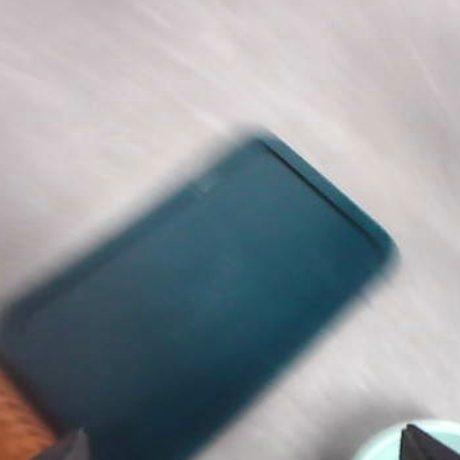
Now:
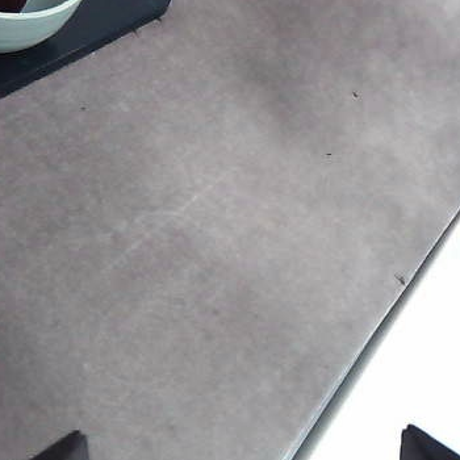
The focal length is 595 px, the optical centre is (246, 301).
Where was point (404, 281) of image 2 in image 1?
out of view
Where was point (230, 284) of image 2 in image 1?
out of view
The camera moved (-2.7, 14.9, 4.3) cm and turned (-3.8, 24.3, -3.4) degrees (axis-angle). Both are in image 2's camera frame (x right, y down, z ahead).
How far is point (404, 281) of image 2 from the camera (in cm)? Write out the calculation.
In image 1: out of view, so can't triangulate
Estimated depth ≈ 43.1 cm
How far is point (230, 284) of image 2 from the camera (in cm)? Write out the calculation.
In image 1: out of view, so can't triangulate
Estimated depth ≈ 36.0 cm
